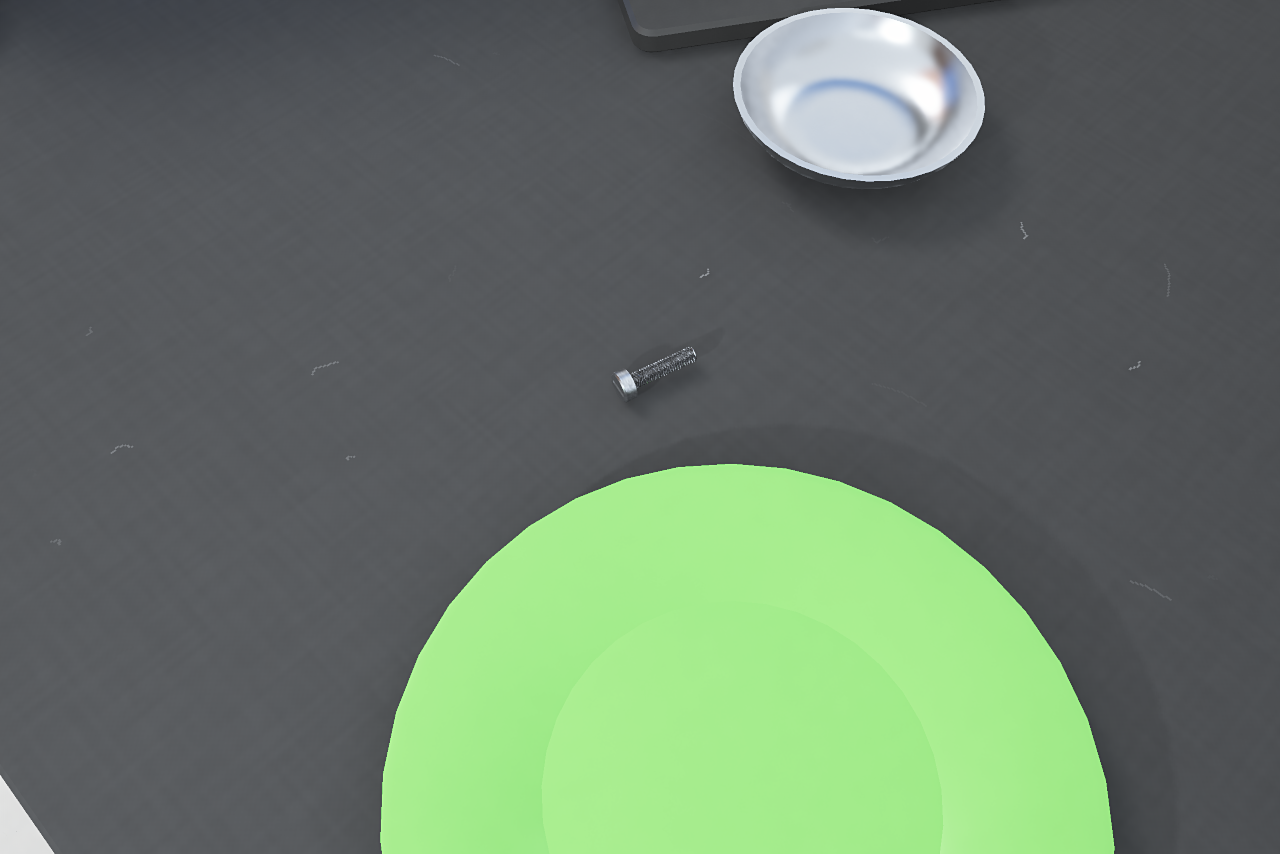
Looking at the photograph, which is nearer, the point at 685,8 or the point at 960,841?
the point at 960,841

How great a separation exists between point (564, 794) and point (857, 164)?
273mm

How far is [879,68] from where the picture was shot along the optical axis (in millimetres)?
474

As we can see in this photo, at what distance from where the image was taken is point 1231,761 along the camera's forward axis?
32.7 centimetres

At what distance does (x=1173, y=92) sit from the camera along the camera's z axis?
1.573ft

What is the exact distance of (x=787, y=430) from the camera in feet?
1.265

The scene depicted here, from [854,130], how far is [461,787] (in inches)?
11.93

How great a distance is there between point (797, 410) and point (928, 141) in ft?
0.468

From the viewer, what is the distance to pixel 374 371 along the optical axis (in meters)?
0.396

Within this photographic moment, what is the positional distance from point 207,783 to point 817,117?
33.8 centimetres

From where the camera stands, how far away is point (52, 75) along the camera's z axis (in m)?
0.474

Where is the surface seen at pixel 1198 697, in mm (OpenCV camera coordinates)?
(171, 83, 337)

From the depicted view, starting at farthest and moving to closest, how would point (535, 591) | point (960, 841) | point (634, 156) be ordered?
1. point (634, 156)
2. point (535, 591)
3. point (960, 841)

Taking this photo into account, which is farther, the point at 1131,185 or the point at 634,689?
the point at 1131,185

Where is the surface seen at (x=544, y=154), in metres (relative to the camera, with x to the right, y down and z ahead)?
(-0.039, -0.112, 0.454)

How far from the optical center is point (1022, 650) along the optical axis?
1.080ft

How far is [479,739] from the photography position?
0.316 metres
